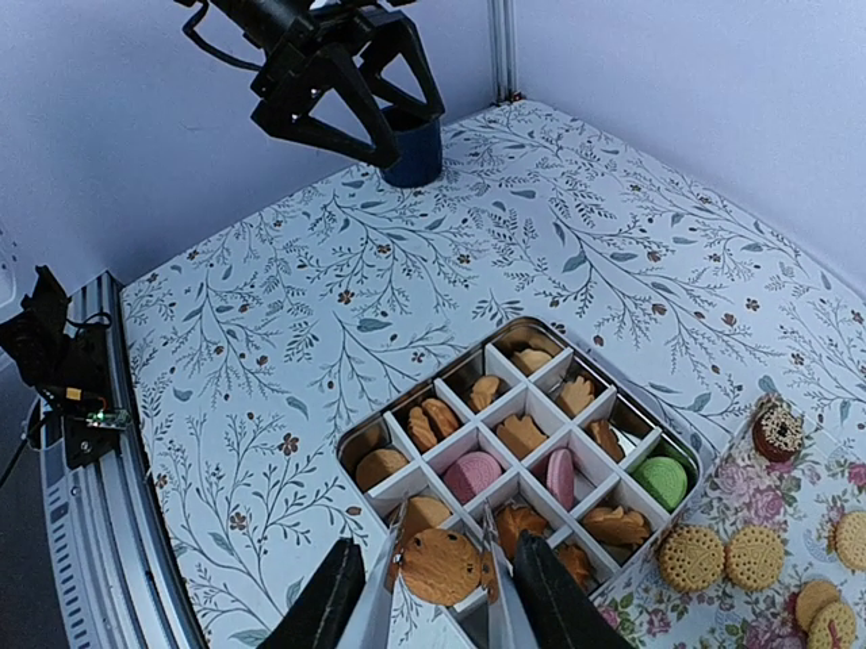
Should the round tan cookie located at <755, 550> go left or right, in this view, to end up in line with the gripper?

left

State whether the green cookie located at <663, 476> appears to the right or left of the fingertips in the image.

right

